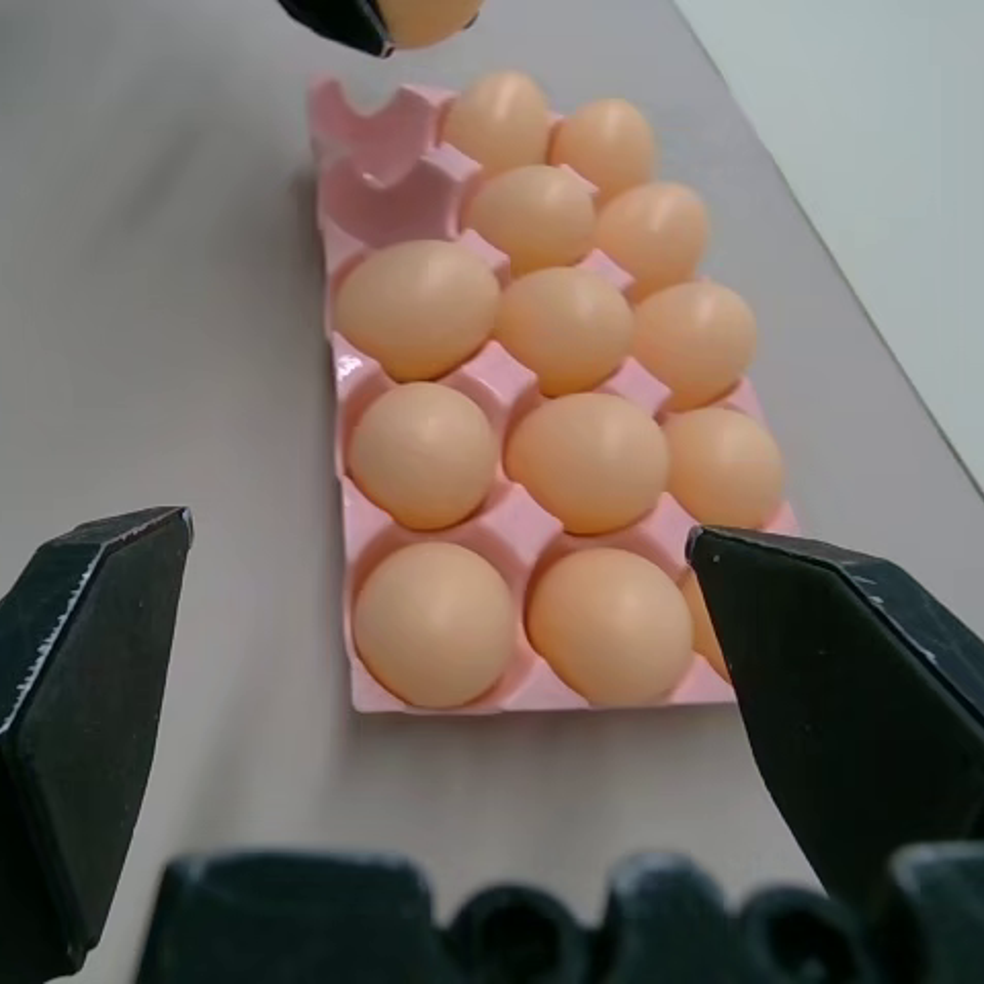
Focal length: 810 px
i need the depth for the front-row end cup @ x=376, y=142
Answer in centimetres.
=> 30.0 cm
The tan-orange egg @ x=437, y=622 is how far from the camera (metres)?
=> 0.182 m
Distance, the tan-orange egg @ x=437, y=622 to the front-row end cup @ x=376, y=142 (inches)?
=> 7.8 in
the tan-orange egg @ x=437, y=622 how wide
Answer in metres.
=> 0.040 m
